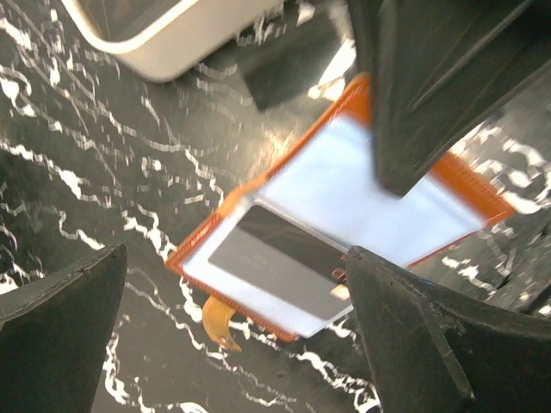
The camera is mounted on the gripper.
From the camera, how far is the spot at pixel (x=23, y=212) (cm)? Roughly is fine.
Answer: The camera is 33 centimetres from the spot at pixel (x=23, y=212).
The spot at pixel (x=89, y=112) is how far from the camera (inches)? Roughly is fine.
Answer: That's 13 inches.
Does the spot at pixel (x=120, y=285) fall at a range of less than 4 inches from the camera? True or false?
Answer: false
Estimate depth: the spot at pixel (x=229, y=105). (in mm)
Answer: 313 millimetres, roughly.
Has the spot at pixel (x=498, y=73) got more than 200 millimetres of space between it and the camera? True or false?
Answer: false
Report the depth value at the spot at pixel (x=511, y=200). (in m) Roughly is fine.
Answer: Roughly 0.30 metres from the viewpoint.
